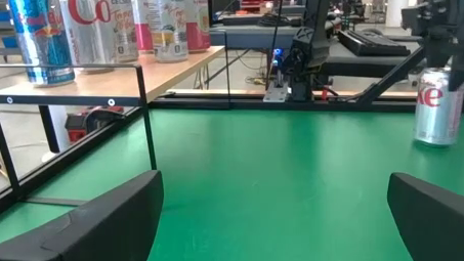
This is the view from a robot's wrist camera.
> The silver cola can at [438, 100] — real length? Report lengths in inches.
About 5.0 in.
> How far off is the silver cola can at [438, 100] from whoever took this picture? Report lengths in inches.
About 20.7 in.
